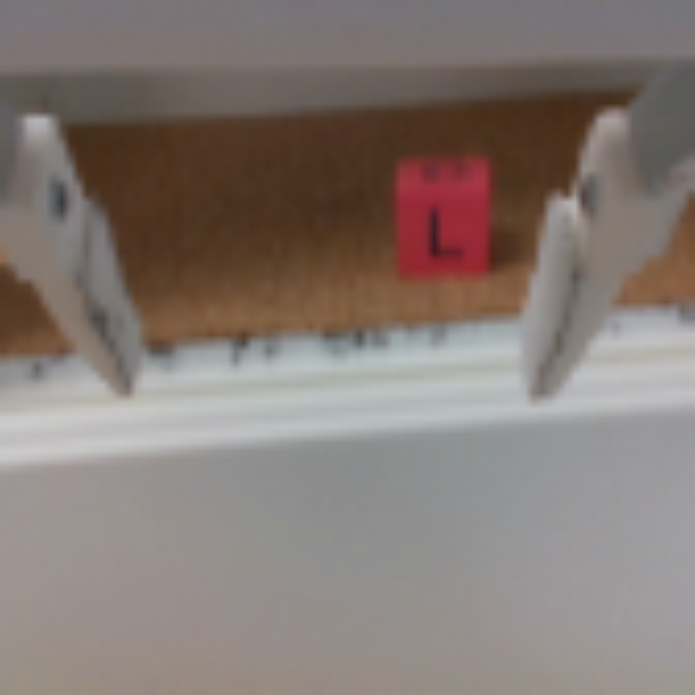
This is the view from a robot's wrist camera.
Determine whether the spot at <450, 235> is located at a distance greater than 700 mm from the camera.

no

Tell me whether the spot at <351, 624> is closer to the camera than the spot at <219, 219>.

yes

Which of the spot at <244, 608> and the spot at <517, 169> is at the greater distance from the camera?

The spot at <517, 169>.

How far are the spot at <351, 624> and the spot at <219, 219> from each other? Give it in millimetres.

187 mm or so.

